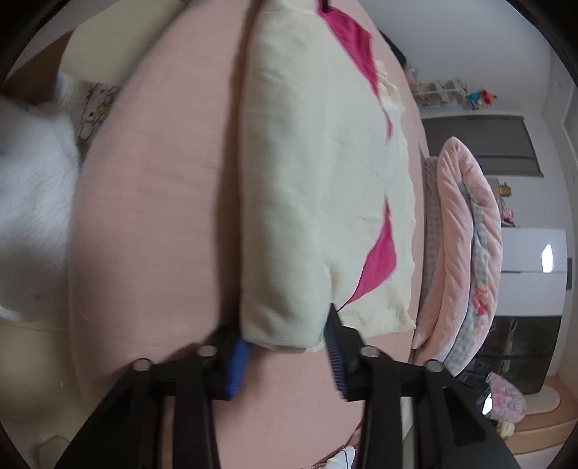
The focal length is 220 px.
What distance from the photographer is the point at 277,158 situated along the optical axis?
8.6cm

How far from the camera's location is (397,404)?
0.151ft

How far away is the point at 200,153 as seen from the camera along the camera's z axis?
0.262 ft

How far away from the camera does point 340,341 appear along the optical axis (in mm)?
84

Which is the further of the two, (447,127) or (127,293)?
(447,127)

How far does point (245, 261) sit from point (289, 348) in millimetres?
43

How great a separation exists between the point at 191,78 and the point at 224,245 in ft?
0.263

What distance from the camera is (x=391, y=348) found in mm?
376

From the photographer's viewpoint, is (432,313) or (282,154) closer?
(282,154)

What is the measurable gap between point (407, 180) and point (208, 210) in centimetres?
46.8

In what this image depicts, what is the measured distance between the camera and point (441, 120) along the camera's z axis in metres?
2.012

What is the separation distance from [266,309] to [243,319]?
0.041 feet

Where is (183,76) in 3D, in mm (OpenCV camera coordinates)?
(-46, -77, 67)

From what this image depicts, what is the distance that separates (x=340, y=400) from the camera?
20.8 centimetres

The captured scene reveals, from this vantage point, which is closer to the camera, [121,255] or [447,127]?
[121,255]

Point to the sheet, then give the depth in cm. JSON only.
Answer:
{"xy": [155, 217], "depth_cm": 6.8}

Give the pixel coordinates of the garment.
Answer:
(318, 180)

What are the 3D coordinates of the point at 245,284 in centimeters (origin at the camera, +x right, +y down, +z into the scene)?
(-1.8, 1.4, 9.3)

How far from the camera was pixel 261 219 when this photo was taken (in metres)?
0.087
